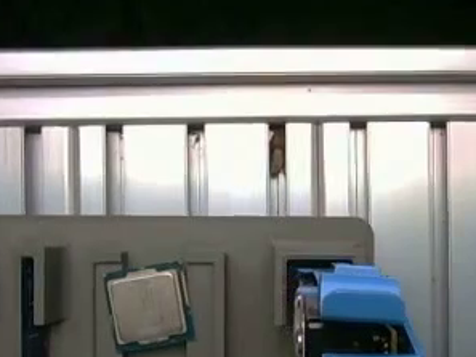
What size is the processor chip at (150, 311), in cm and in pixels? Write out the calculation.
True span ≈ 3.6 cm
Opposite edges: (143, 268), (156, 346)
Apparent span = √((156 - 143)² + (346 - 268)²) = 79 px
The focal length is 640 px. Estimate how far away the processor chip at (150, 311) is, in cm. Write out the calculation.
Depth = focal length × true span / apparent span = 640 × 3.6 / 79 = 29.2 cm
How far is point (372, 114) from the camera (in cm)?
31.4
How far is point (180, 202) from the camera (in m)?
0.312
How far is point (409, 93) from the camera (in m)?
0.315
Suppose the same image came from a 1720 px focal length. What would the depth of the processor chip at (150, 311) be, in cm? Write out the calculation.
Depth = focal length × true span / apparent span = 1720 × 3.6 / 79 = 78.4 cm
